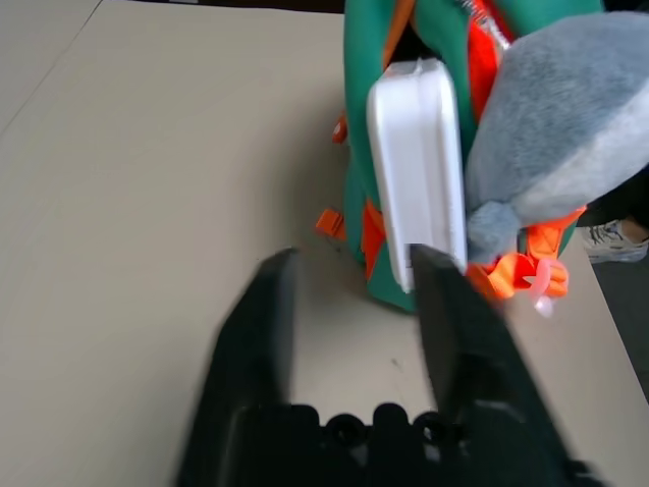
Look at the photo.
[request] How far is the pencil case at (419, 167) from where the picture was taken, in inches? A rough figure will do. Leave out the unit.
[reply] 6
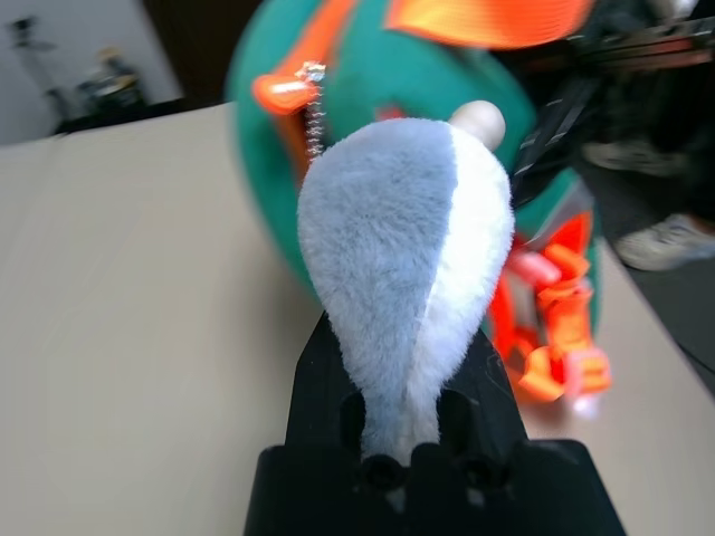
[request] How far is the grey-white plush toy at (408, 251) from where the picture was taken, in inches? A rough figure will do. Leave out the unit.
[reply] 3
